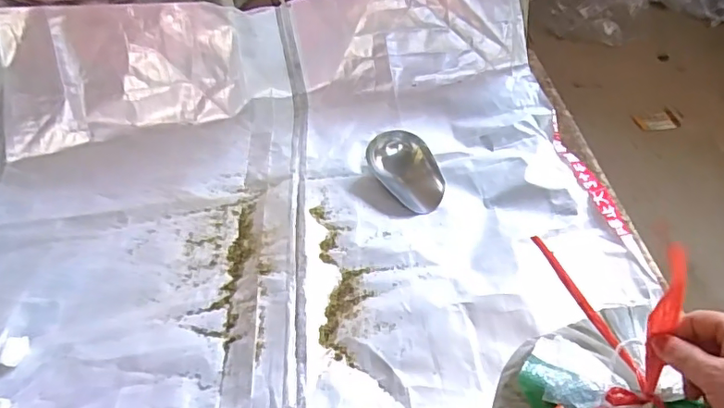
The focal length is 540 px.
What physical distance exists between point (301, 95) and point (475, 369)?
0.741 meters

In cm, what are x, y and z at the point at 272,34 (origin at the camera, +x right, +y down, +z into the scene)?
(-17.2, -33.1, 108.3)

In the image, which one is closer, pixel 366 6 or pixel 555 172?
pixel 555 172

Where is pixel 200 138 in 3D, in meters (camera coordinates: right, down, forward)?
(-0.328, -0.134, 1.143)

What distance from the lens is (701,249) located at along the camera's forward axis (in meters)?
0.995

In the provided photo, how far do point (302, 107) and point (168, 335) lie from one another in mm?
586

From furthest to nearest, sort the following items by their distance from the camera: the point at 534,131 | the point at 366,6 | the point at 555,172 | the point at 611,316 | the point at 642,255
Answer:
the point at 366,6 → the point at 534,131 → the point at 555,172 → the point at 642,255 → the point at 611,316

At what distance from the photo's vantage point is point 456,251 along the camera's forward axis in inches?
31.77

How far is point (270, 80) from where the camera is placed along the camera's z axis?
1.162 m

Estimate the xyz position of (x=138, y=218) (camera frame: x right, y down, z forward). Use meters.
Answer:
(-0.384, 0.027, 0.971)

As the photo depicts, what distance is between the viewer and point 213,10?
1.070 metres

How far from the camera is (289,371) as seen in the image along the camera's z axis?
0.684 meters

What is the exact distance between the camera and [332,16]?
3.634 ft

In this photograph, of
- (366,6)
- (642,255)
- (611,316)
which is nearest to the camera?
(611,316)

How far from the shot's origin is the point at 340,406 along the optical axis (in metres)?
0.644

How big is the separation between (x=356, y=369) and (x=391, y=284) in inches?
5.55

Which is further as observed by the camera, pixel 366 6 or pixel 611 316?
pixel 366 6

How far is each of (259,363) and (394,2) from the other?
782mm

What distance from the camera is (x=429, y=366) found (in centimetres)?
67.3

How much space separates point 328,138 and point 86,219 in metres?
0.445

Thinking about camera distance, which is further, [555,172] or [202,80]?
[202,80]

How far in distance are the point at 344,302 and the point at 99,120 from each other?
70.2cm

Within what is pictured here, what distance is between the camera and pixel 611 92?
1.422 metres
